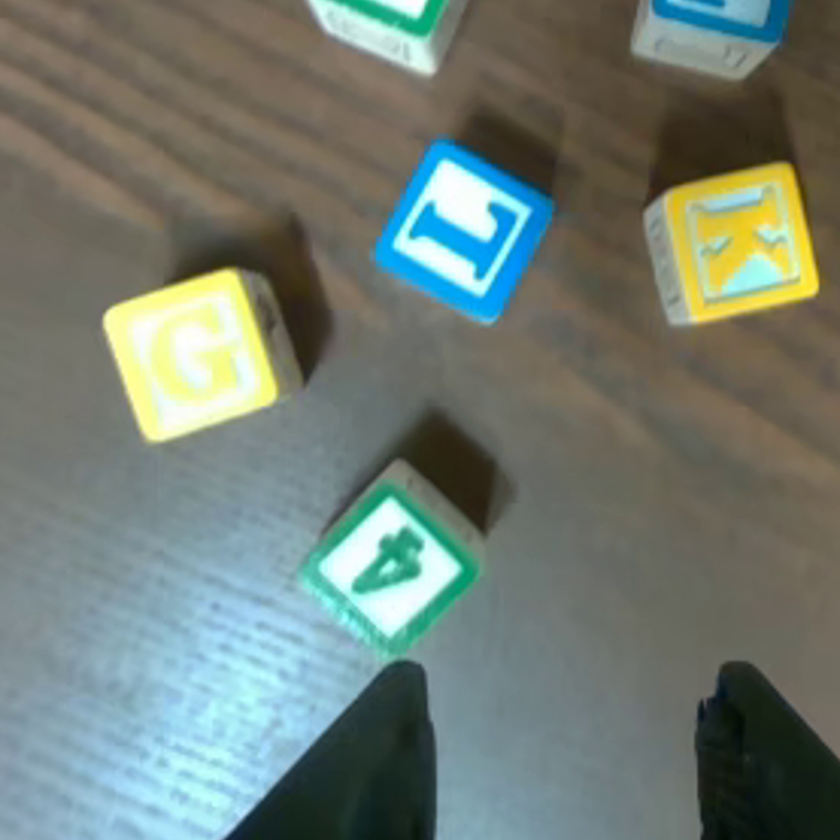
Is the green-topped cube located at (392, 565) narrow enough to be grasped by fingers that can open only to 1.8 cm? -> No
Relative position in the image: is the yellow-topped cube located at (198, 338) right or left of the green-topped cube located at (392, 565)? -> Left
The yellow-topped cube located at (198, 338) stays where it is. Does the blue cube located at (468, 222) need to be moved left or right to reach it? -> Left
For the blue cube located at (468, 222) to reach the green-topped cube located at (392, 565), which vertical direction in the image does it need to move? -> Down
Is the blue cube located at (468, 222) wider than 4.2 cm across? -> No
To reach the green-topped cube located at (392, 565) in this image, which way should the yellow-topped cube located at (198, 338) go vertically? -> Down
